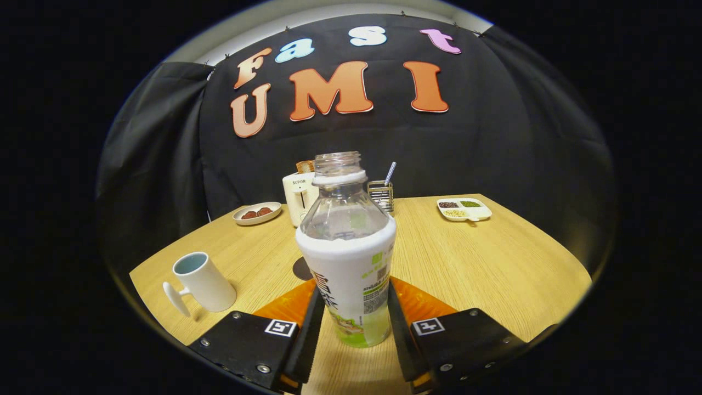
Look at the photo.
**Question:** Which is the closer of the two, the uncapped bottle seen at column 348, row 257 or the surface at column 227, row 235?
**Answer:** The uncapped bottle seen at column 348, row 257 is closest.

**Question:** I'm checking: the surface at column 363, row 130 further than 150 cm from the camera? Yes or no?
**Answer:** no

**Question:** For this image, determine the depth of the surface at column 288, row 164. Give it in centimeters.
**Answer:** Somewhere near 72.3 cm.

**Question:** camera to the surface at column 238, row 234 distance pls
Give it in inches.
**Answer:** Roughly 17.8 in.

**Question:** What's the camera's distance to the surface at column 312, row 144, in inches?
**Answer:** It's 26.3 in away.

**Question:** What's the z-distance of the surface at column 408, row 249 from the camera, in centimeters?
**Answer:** I'd say 31.7 cm.

